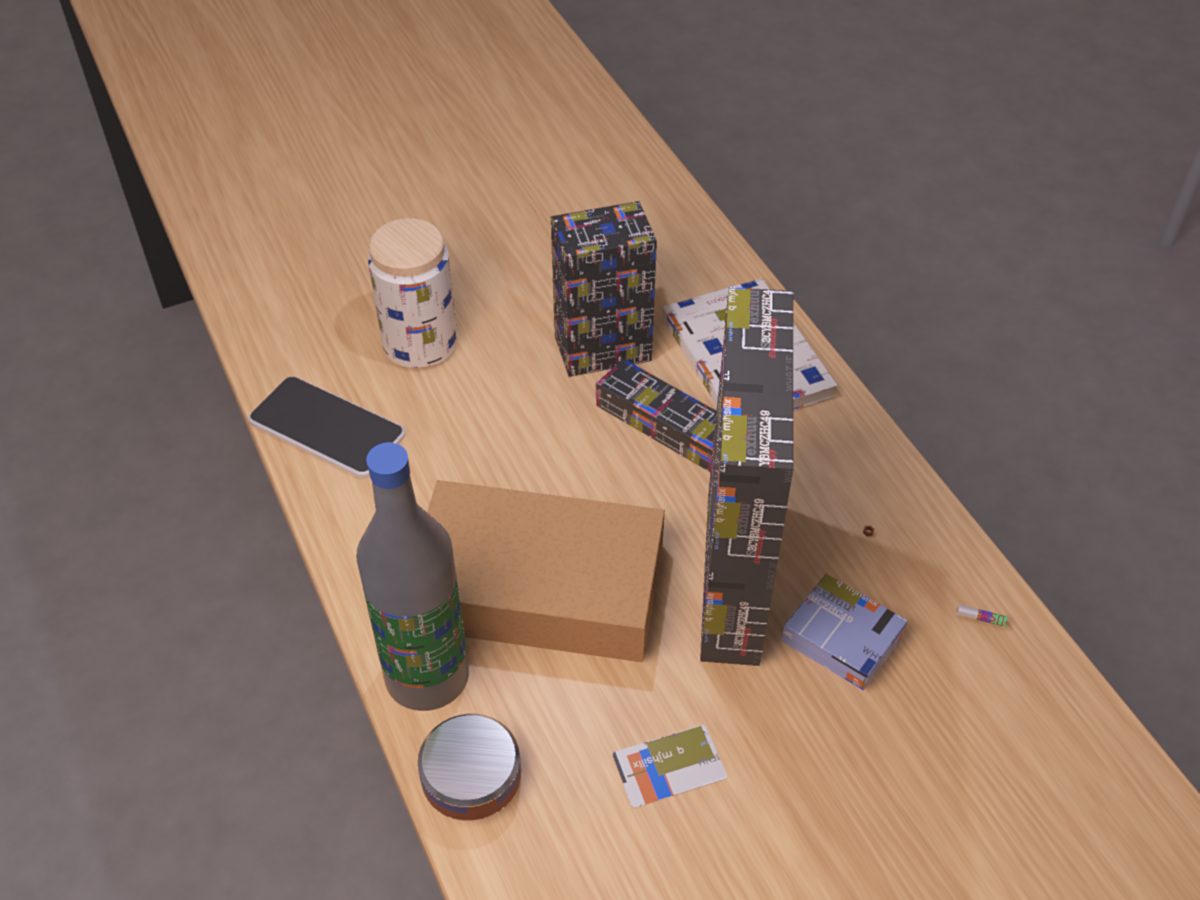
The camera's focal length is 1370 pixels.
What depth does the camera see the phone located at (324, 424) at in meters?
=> 1.4 m.
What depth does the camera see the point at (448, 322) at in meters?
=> 1.4 m.
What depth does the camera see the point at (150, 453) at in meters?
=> 2.4 m.
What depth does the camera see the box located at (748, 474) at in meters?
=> 1.0 m.
